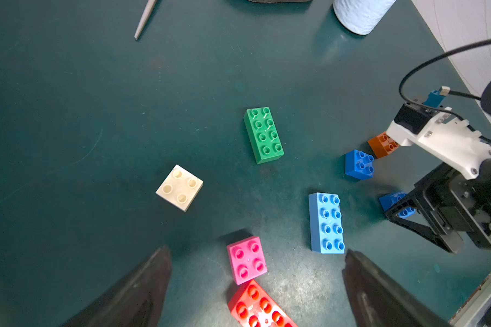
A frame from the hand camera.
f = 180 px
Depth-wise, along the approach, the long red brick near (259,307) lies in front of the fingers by 0.030 m.
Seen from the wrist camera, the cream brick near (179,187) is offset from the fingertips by 0.076 m left.
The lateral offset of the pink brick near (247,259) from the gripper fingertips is 0.011 m left.
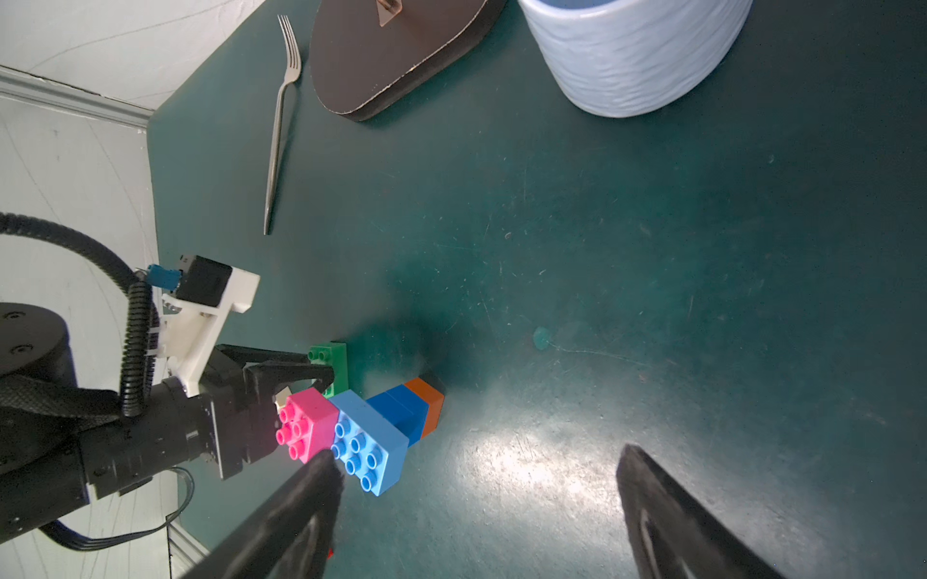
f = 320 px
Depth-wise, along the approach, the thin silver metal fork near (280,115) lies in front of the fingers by 0.371 m.
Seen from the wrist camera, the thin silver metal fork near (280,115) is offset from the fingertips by 0.233 m left.
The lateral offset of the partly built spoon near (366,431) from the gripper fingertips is 0.069 m left.
